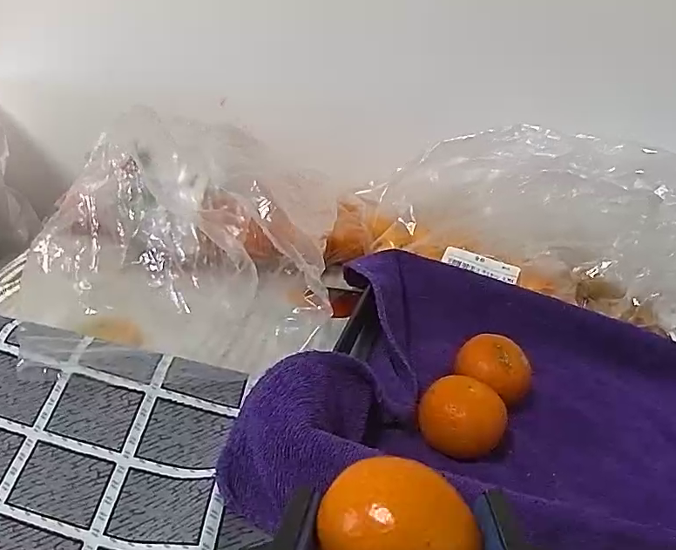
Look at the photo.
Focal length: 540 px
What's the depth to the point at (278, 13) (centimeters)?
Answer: 43.1
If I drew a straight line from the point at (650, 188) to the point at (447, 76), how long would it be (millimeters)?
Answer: 195
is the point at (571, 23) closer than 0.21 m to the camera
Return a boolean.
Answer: False
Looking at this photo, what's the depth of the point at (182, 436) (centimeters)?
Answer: 20.7
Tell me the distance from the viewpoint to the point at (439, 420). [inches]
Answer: 8.5
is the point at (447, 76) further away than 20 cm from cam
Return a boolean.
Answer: True
